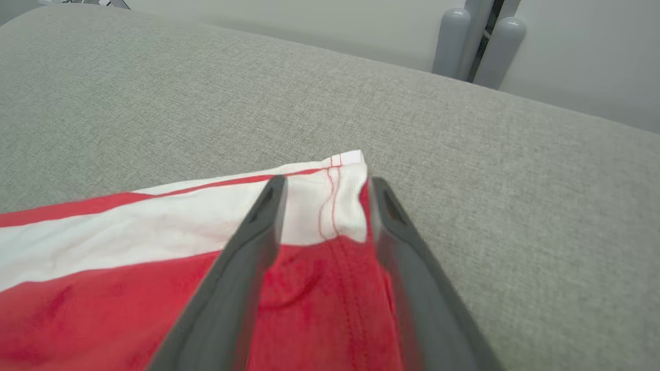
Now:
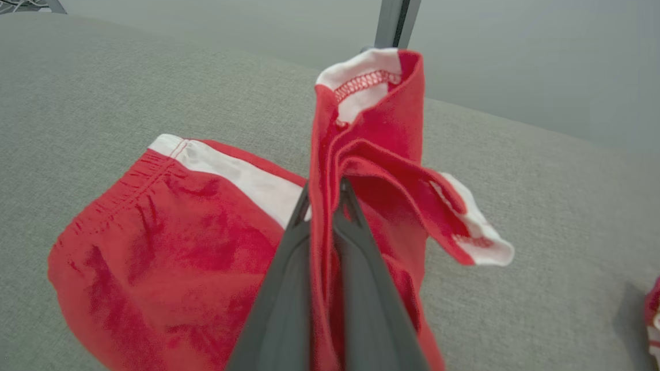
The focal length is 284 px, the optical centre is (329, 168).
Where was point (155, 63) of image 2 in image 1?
[146, 70]
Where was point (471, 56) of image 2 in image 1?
[625, 20]
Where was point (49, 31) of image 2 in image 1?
[52, 30]
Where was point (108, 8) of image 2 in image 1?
out of view
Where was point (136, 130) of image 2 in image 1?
[93, 189]
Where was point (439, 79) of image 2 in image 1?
[562, 54]
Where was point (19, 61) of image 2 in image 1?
[12, 74]
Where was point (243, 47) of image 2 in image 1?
[291, 21]
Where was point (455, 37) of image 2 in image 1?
out of view
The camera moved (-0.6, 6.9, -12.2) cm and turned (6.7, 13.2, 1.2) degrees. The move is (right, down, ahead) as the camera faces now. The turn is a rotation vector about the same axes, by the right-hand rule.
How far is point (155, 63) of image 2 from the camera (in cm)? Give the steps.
Match in image 1: (146, 70)
Lens distortion: small
Without the rotation = (146, 70) rotated by (-6.7, -13.2, -1.2) degrees = (43, 95)
Parallax in x = 43 - 155 = -112 px
Pixels from centre = 43 - 329 = -286 px
Depth = (focal length * move right - pixels from centre * move ahead) / parallax = (284 * (-0.6) - (-286) * (-12.2)) / (-112) = (-170.4 - 3489.2) / (-112) = -3659.6 / (-112) = 32.7 cm
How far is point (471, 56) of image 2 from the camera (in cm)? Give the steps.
Match in image 1: (625, 20)
Lens distortion: too large to triangulate
Estimated depth: about 50.6 cm
